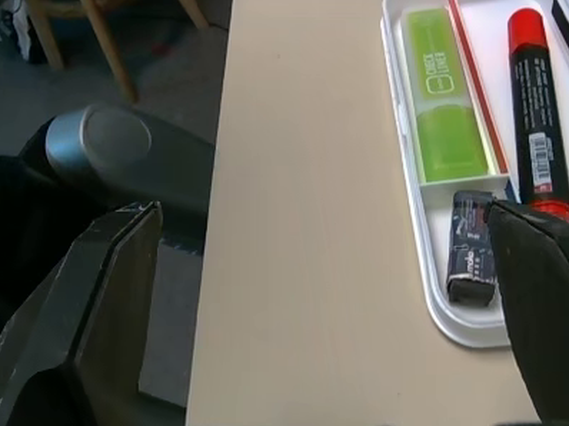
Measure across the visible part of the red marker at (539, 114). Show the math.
Actual size ~ 1.6 cm
Endpoints: (515, 118), (557, 112)
Size in pixels = sqrt((557 - 515)**2 + (118 - 112)**2) = 42 px
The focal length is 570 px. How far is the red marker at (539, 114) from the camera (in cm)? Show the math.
Distance = focal length * actual size / size in pixels = 570 * 1.6 / 42 = 21.7 cm
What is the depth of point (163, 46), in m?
1.611
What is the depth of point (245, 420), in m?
0.190
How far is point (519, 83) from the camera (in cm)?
24.5
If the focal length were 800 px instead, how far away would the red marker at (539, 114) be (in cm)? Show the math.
Distance = focal length * actual size / size in pixels = 800 * 1.6 / 42 = 30.5 cm
